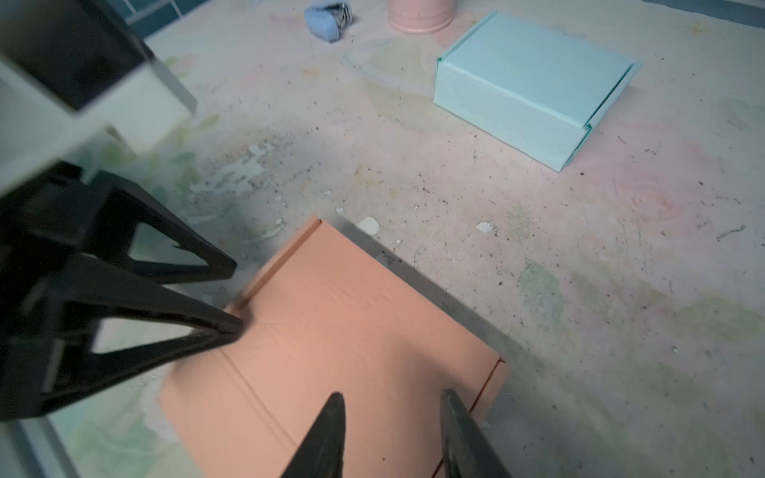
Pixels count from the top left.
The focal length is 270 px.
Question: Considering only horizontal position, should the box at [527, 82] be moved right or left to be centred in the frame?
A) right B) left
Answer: B

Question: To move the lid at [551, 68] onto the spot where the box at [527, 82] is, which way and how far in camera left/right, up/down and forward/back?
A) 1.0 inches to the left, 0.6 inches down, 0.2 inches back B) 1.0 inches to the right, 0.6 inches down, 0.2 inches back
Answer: A

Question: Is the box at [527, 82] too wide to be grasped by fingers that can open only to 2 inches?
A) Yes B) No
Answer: A

